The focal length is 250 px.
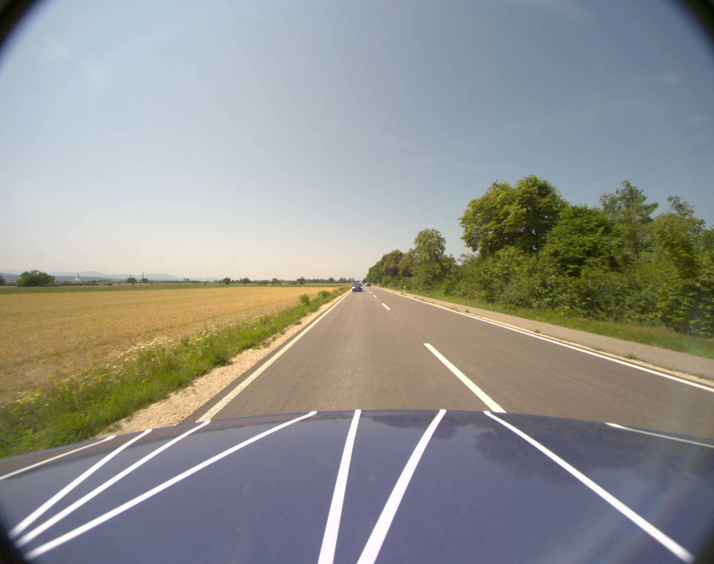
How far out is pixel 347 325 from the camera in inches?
384

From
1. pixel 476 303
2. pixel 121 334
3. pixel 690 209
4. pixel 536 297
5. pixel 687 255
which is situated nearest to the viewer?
pixel 687 255

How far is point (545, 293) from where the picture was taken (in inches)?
515

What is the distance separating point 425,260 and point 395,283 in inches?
924

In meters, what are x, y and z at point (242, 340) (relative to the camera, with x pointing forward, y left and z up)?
(7.15, 3.30, -1.59)

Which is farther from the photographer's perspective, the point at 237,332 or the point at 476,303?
the point at 476,303

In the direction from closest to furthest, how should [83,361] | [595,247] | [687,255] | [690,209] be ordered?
[83,361]
[687,255]
[595,247]
[690,209]

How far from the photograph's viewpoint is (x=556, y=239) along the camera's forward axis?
16981mm

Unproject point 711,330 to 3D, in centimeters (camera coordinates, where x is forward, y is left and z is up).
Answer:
(676, -954, -124)

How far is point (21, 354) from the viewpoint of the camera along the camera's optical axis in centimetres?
594

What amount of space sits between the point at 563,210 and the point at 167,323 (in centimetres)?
2456

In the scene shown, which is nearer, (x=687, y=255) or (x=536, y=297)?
(x=687, y=255)

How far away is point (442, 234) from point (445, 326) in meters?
43.7

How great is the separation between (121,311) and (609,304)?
2639 centimetres

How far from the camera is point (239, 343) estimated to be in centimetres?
716

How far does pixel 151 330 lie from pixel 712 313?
17.8 m

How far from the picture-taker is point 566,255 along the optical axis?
15.6m

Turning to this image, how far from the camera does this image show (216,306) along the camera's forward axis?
19.7 meters

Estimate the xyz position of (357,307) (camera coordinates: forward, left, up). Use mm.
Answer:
(16779, 34, -1502)

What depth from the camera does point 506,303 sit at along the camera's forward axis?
52.1 ft

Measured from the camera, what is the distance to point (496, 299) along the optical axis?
57.6ft

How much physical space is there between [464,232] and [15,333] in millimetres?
26527

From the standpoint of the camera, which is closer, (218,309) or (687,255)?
(687,255)
